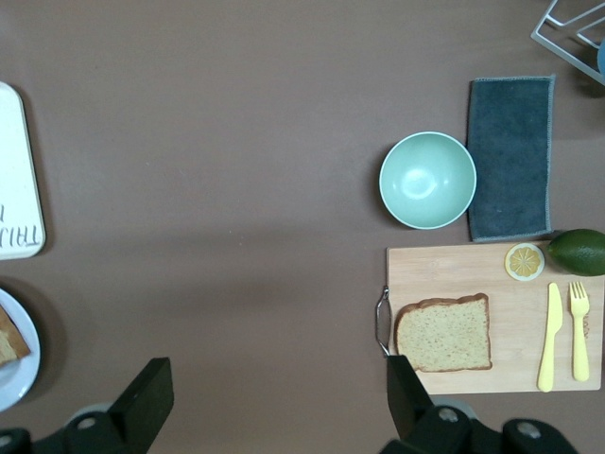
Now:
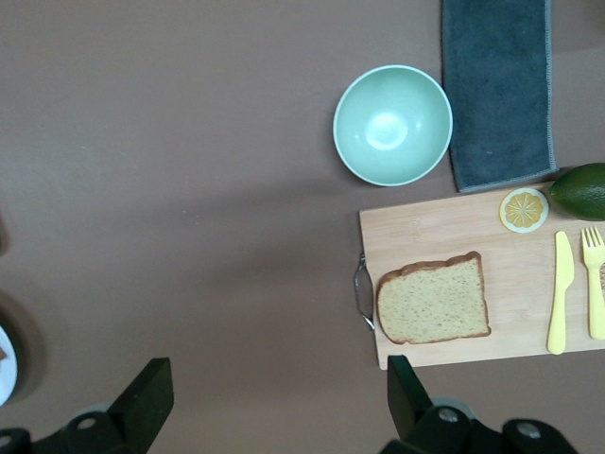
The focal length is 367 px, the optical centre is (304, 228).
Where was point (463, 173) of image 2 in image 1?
[477, 226]
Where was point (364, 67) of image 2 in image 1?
[404, 129]
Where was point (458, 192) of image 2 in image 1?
[471, 241]
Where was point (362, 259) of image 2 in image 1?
[385, 291]
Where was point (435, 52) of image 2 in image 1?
[462, 125]
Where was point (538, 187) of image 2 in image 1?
[537, 244]
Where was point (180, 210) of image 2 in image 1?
[227, 230]
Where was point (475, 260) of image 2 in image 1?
[483, 300]
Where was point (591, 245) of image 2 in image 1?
[577, 297]
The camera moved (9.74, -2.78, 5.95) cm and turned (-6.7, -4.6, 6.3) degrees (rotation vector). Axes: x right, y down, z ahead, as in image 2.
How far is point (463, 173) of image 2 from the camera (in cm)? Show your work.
In image 1: (477, 226)
Lens distortion: small
Corrected for the turn = (477, 226) rotated by (6.7, 4.6, -6.3) degrees = (513, 160)
Parallax in x = 513 - 463 = 50 px
Pixels from centre = 513 - 304 = 209 px
Depth = (focal length * move right - pixels from centre * move ahead) / parallax = (367 * 9.74 - 209 * 5.95) / 50 = (3574.58 - 1243.55) / 50 = 2331.03 / 50 = 46.6 cm
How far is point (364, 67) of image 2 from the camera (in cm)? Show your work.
In image 1: (404, 129)
Lens distortion: small
Corrected for the turn = (404, 129) rotated by (6.7, 4.6, -6.3) degrees = (427, 65)
Parallax in x = 427 - 364 = 63 px
Pixels from centre = 427 - 304 = 123 px
Depth = (focal length * move right - pixels from centre * move ahead) / parallax = (367 * 9.74 - 123 * 5.95) / 63 = (3574.58 - 731.85) / 63 = 2842.73 / 63 = 45.1 cm
